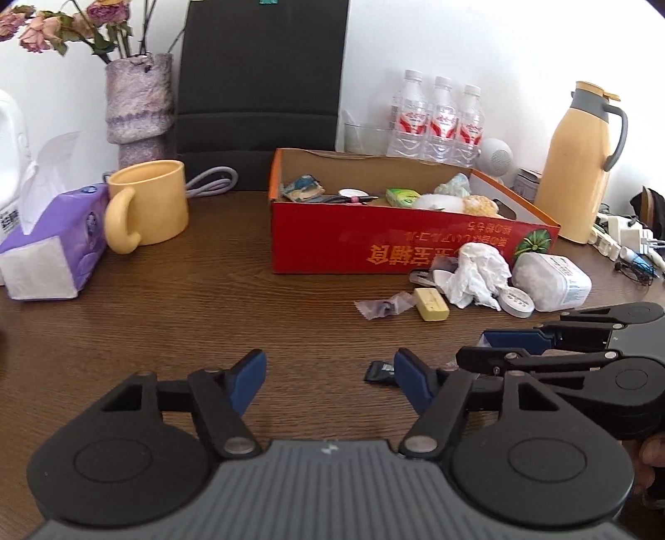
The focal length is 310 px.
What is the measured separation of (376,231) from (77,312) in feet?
0.922

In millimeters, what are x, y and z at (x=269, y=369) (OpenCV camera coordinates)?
(-40, 60, 194)

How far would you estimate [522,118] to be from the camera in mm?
537

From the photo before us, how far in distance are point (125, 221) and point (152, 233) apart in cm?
5.3

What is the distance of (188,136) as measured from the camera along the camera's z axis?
414 millimetres

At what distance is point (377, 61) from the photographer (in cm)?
46.9

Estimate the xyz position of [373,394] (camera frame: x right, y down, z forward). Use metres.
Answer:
(0.026, 0.073, 0.184)

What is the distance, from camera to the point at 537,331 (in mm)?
177

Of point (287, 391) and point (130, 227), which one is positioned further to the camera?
point (130, 227)

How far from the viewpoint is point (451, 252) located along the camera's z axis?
291 mm

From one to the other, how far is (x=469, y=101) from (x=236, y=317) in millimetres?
563

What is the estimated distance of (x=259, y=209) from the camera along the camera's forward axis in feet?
1.340

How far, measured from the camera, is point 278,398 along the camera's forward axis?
0.176 meters

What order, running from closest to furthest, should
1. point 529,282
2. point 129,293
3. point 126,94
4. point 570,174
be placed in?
point 129,293, point 529,282, point 126,94, point 570,174

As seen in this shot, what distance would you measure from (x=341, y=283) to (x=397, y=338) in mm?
78

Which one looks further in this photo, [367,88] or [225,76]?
[367,88]

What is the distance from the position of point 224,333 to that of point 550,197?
586 mm

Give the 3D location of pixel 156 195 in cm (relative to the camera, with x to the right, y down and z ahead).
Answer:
(-18.5, -8.7, 28.5)

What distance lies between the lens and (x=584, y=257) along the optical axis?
0.413 metres

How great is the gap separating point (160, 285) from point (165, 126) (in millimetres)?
328

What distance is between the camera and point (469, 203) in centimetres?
35.5

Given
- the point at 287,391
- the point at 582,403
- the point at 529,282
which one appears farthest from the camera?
the point at 529,282

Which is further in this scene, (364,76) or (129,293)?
(364,76)
